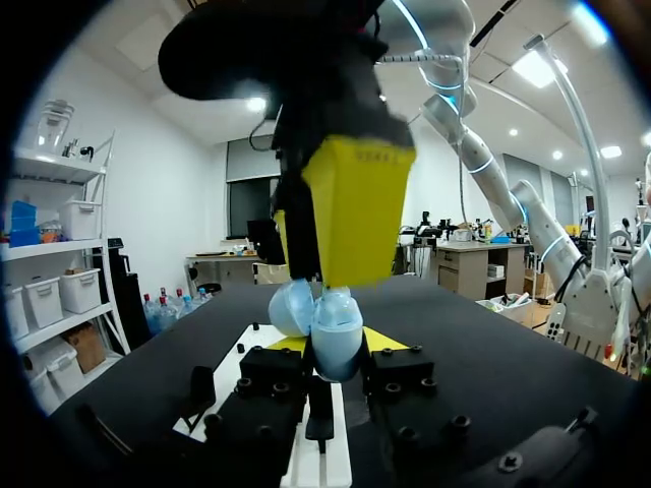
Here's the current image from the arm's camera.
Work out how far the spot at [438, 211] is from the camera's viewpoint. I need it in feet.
9.2 feet

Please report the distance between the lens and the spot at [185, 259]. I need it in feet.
7.2 feet

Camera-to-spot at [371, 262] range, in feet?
0.2 feet

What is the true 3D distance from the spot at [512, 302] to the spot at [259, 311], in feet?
6.3 feet

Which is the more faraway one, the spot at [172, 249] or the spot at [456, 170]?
the spot at [456, 170]

